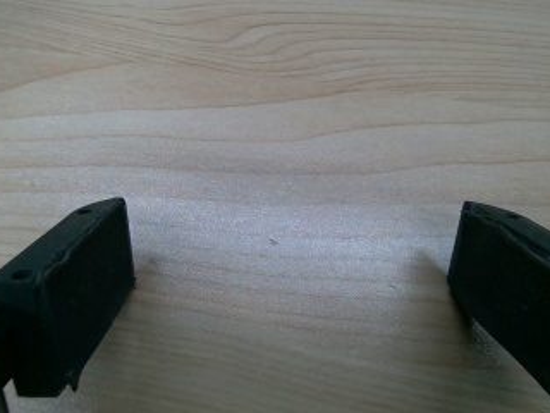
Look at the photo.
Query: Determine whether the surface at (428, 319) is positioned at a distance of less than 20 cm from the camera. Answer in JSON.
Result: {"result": true}
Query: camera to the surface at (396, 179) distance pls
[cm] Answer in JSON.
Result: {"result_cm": 11.7}
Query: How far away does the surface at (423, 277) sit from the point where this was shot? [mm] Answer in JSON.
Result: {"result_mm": 103}
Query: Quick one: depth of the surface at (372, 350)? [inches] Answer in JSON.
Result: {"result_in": 3.7}
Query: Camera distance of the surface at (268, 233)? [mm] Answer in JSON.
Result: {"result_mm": 107}
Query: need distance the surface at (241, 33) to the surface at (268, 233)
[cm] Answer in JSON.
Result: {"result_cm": 8.3}
